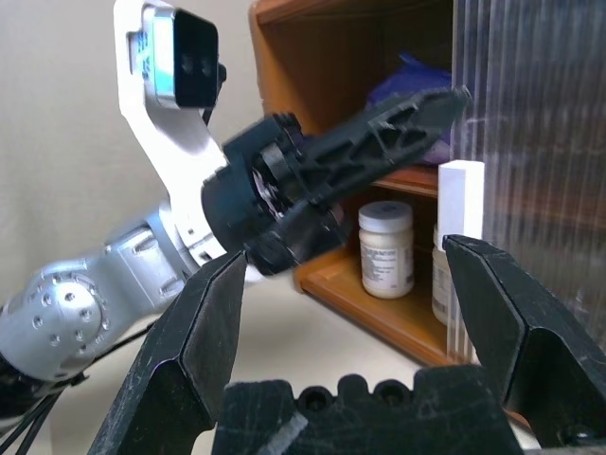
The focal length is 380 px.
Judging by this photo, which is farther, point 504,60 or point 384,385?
point 504,60

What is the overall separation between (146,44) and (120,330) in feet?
0.446

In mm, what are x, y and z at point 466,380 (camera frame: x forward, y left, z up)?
(59, -27, -25)

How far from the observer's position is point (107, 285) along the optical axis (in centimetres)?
18.1

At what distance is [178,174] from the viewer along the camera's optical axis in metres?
0.167

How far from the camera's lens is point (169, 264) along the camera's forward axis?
0.180m

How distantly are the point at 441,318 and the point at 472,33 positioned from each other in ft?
0.720

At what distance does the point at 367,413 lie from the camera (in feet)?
0.189

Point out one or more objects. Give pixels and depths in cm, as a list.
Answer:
- white door handle [462,195]: 24.9 cm

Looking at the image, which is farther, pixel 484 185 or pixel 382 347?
pixel 382 347

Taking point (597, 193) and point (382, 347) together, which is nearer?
point (597, 193)

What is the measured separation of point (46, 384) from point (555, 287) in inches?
11.78

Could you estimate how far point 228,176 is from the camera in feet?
0.521

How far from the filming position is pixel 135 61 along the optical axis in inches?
5.96

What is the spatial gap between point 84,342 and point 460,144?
0.254 m

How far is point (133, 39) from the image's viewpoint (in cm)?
15.1

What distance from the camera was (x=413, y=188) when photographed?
1.021 feet

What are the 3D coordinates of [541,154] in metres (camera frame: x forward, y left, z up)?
(0.217, -0.144, 0.043)
